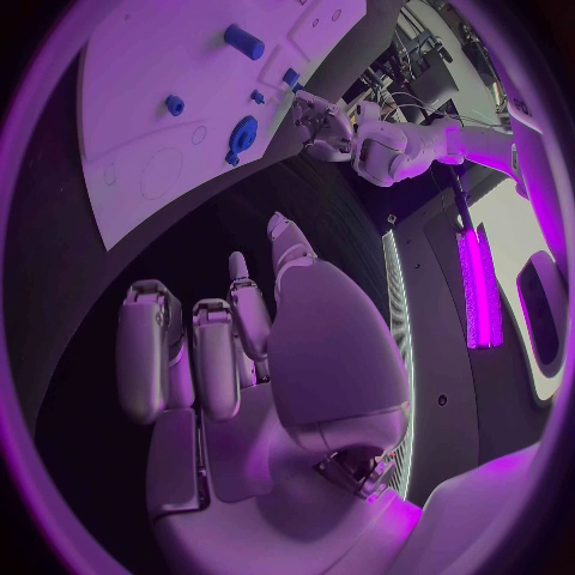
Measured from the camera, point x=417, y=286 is 56.8 in away.
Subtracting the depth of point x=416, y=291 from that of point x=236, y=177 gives -40.9 in.
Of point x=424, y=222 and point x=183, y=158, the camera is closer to point x=183, y=158.
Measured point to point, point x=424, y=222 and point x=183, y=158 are 111.4 in apart.
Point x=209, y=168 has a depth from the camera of 9.2 in.
